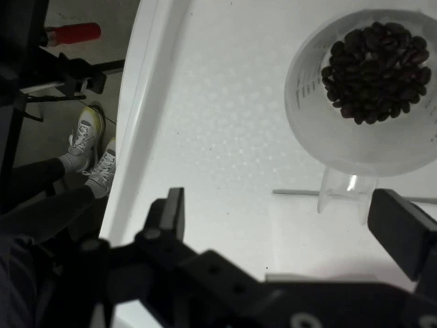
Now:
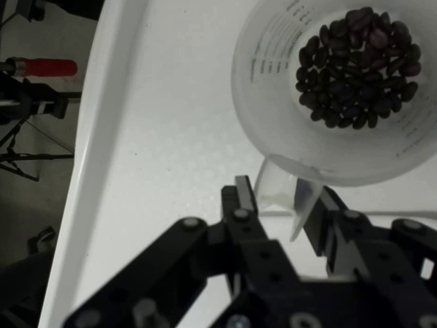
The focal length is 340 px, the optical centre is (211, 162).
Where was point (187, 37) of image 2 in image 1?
[232, 30]
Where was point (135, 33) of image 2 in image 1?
[179, 22]
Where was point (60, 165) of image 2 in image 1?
[63, 105]
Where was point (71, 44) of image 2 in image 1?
out of view
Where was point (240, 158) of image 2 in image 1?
[278, 144]
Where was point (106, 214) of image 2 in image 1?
[148, 183]
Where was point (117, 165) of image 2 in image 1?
[159, 142]
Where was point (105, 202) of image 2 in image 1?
[147, 173]
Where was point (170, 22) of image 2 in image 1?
[215, 13]
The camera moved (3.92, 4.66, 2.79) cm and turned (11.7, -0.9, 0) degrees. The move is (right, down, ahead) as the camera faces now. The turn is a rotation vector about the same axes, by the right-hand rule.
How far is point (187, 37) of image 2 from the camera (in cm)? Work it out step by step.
In image 1: (232, 30)
Lens distortion: small
Corrected for the turn = (232, 30) rotated by (-11.7, 0.9, 0) degrees = (236, 105)
Disparity in y = 105 - 37 = 68 px
Pixels from centre = 105 - 162 = -57 px
Depth = (focal length * move down - pixels from centre * move ahead) / disparity = (340 * 4.66 - (-57) * 2.79) / 68 = (1584.4 - (-159.03)) / 68 = 1743.43 / 68 = 25.6 cm
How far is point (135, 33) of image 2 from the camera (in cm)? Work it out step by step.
In image 1: (179, 22)
Lens distortion: small
Corrected for the turn = (179, 22) rotated by (-11.7, 0.9, 0) degrees = (186, 98)
Disparity in y = 98 - 33 = 65 px
Pixels from centre = 98 - 162 = -64 px
Depth = (focal length * move down - pixels from centre * move ahead) / disparity = (340 * 4.66 - (-64) * 2.79) / 65 = (1584.4 - (-178.56)) / 65 = 1762.96 / 65 = 27.1 cm
